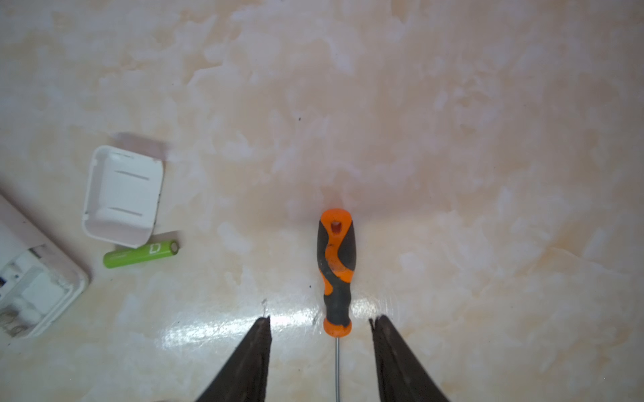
After rotating the image a quarter turn to the right, would the orange-and-black screwdriver at column 336, row 268 sit above or below the green battery at column 141, row 254? below
Suppose a tracker confused the two and placed the green battery at column 141, row 254 at the orange-and-black screwdriver at column 336, row 268's location. In the image, is its error toward the left or right? right
I want a half-size crop that includes the loose white cover plate at column 121, row 198. Which half do I discard, right or left? right
